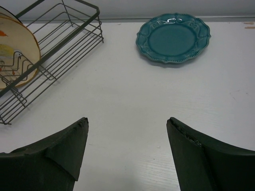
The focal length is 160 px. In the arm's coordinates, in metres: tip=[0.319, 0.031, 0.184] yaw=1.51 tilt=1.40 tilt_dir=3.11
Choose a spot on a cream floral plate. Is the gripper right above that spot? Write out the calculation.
Cream floral plate: at (16, 52)
Spot straight below the gripper: (147, 158)
Error right in the image ~ -0.335 m
Error up in the image ~ 0.276 m
Image right, in the arm's axes = (cos(yaw), sin(yaw)) = (cos(1.51), sin(1.51)) = (0.061, 0.998)
Image up, in the arm's axes = (-sin(yaw), cos(yaw)) = (-0.998, 0.061)
Move = error right * image right + error up * image up = -0.335 * (0.061, 0.998) + 0.276 * (-0.998, 0.061) = (-0.296, -0.317) m
Target = tip + move = (0.319, 0.031) + (-0.296, -0.317) = (0.023, -0.286) m
Length of the move = sqrt((-0.296)**2 + (-0.317)**2) = 0.434 m
Lined up (within 0.02 m)? 0.434 >= 0.02, so no
